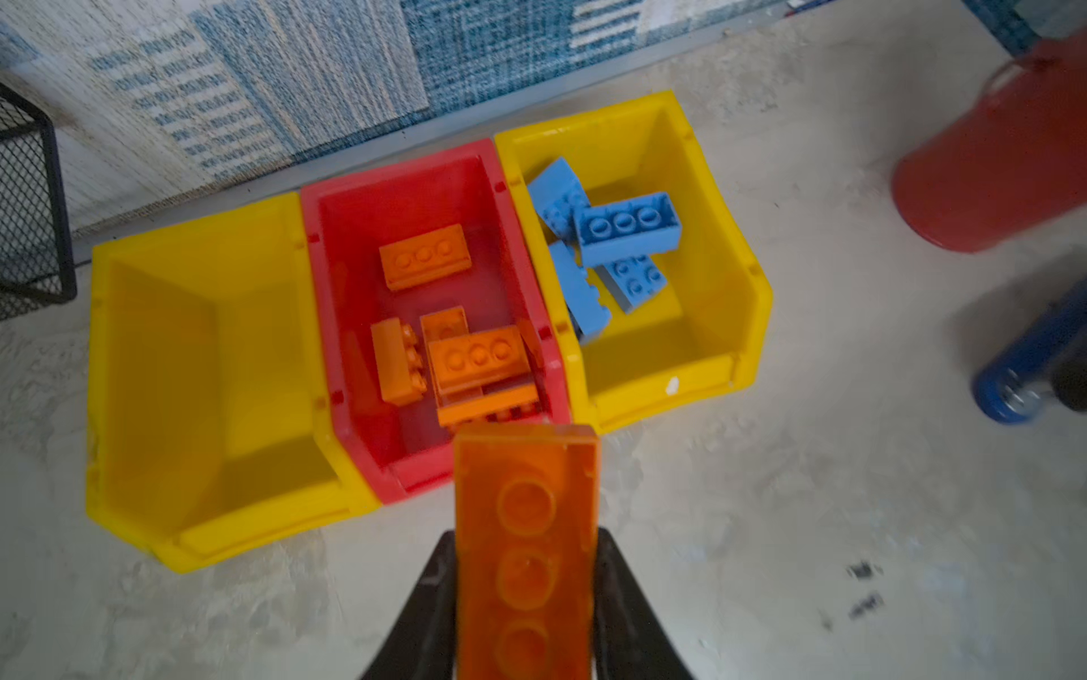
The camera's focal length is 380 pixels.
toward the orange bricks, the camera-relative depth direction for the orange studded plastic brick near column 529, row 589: farther
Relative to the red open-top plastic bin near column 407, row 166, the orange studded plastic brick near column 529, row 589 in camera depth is closer.
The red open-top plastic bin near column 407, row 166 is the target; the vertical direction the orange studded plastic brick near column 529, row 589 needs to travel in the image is up.
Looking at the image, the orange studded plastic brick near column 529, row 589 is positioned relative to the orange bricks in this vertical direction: down.
